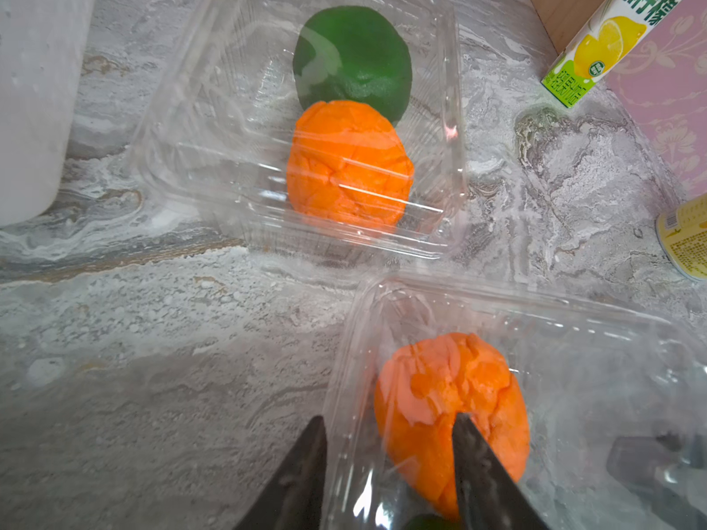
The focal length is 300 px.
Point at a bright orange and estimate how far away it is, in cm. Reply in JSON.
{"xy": [445, 376], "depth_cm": 12.0}
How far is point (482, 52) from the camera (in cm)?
31.5
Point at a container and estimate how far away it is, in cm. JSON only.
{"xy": [215, 132], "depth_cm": 17.7}
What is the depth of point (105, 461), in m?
0.11
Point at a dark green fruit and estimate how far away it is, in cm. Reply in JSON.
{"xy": [351, 56], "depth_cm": 16.1}
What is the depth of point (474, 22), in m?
0.33
